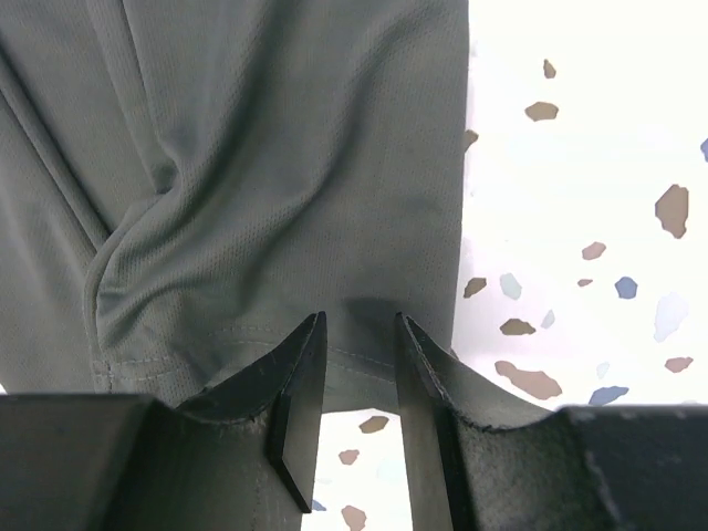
Prompt: What's the sideways correction so the jaws line up with the cloth at 227,170?
A: right 4.7 centimetres B: left 4.7 centimetres
Response: B: left 4.7 centimetres

Prompt: From this vantage point, how far off is the cloth at 227,170?
A: 15.5 centimetres B: 26.6 centimetres
Response: A: 15.5 centimetres

